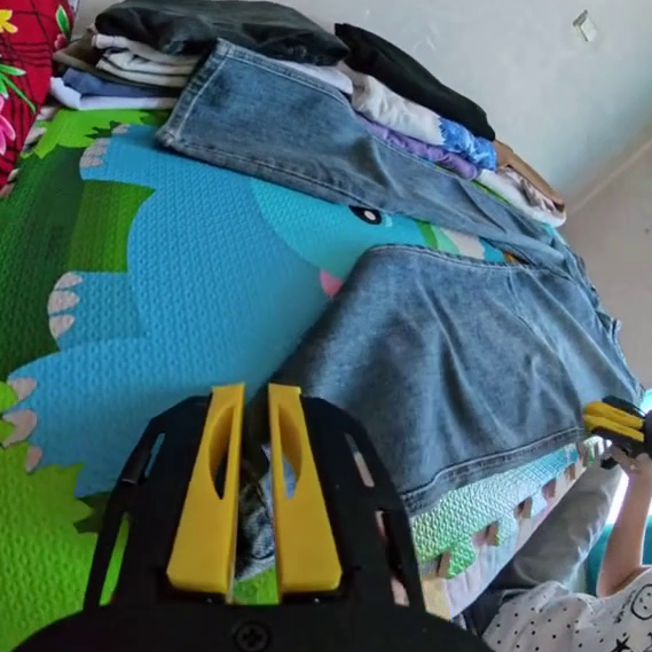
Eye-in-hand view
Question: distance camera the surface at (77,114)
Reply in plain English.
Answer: The estimated depth of the surface at (77,114) from the camera is 260 millimeters.

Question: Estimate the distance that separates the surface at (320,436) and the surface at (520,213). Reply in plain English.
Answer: The distance from the surface at (320,436) to the surface at (520,213) is 907 millimeters.

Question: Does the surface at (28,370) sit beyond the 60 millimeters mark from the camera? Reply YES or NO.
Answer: YES.

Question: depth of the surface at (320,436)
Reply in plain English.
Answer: The camera sees the surface at (320,436) at a depth of 94 millimeters.

